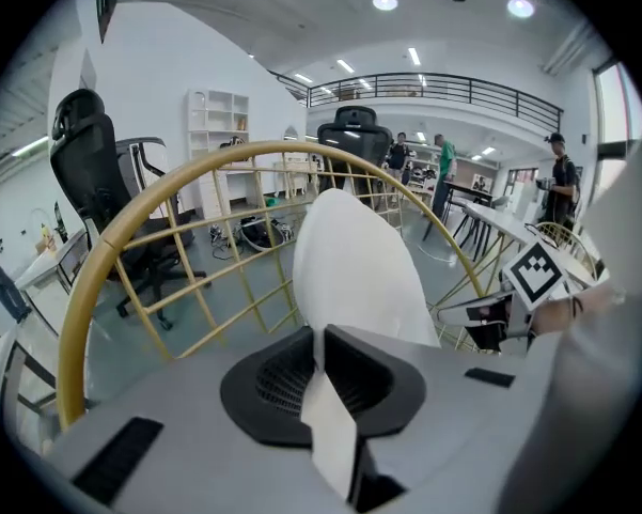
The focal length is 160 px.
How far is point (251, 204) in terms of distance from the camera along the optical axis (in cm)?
260.8

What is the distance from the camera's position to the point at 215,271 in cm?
104.8

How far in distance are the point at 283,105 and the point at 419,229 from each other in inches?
136.50

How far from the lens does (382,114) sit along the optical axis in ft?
10.96

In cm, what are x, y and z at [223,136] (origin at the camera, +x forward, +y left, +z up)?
(186.8, 150.2, 185.9)

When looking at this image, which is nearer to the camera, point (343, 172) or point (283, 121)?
point (343, 172)

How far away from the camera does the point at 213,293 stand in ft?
2.91

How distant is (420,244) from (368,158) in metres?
1.16

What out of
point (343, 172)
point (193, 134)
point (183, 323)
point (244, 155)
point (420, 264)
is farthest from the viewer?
point (193, 134)

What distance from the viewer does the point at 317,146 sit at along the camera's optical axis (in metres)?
0.18

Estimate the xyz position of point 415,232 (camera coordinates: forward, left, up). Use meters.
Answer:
(1.951, -1.252, 0.319)

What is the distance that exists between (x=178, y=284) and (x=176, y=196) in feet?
2.06

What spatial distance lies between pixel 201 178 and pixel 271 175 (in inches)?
64.51

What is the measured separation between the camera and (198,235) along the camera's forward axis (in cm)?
150.8

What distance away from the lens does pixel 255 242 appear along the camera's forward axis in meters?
1.39

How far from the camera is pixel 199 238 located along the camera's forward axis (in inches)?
56.87

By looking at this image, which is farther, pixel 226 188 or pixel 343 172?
pixel 226 188

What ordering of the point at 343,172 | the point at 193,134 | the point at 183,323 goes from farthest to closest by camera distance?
the point at 193,134, the point at 343,172, the point at 183,323

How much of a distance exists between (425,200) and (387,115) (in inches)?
103.02

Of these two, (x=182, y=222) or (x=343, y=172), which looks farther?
(x=343, y=172)

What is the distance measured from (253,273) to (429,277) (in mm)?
1349

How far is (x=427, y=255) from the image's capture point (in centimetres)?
142.9

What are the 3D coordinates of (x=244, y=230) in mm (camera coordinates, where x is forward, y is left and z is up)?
(1371, 705, 242)
